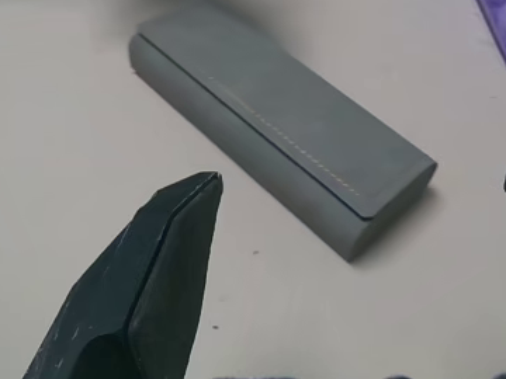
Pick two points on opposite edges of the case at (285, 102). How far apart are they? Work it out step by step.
Physical size ~ 5.8 cm
Opposite edges: (234, 161), (313, 71)
Size in pixels = sqrt((313 - 234)**2 + (161 - 71)**2) = 120 px
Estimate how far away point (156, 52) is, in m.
0.267
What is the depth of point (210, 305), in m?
0.204
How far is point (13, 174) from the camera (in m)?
0.228
